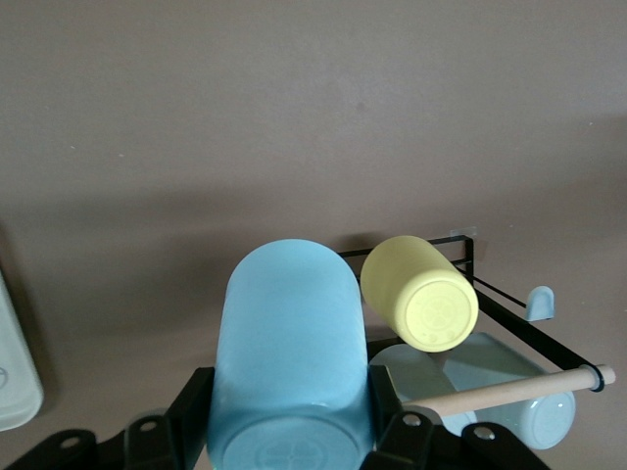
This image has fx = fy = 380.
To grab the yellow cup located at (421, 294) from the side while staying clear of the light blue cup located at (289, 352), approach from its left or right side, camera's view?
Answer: right
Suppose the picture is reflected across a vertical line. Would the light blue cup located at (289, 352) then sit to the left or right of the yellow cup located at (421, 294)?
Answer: right
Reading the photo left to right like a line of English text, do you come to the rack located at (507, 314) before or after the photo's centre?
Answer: after
